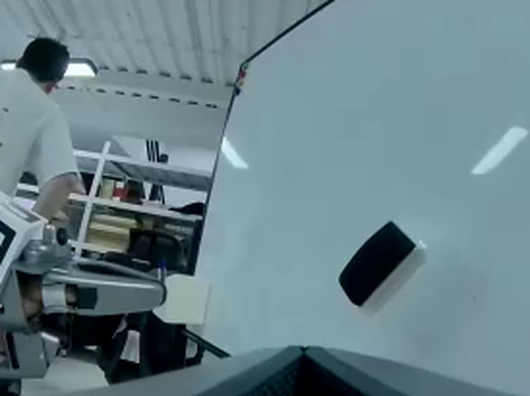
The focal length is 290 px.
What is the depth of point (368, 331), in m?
0.369
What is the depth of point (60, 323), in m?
0.206
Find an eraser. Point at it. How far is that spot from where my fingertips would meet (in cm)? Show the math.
Where the fingertips would meet: pixel (289, 335), depth ~ 10.7 cm
Eraser: pixel (378, 265), depth ~ 36.9 cm
Forward = object depth - fingertip depth = 36.9 - 10.7 = 26.2 cm
Right of the fingertips ~ 9.8 cm
Down from the fingertips ~ 3.5 cm
Straight-line distance = sqrt(forward**2 + right**2 + down**2) = sqrt(26.2**2 + 9.8**2 + 3.5**2) = 28.2 cm
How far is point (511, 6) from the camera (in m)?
0.352
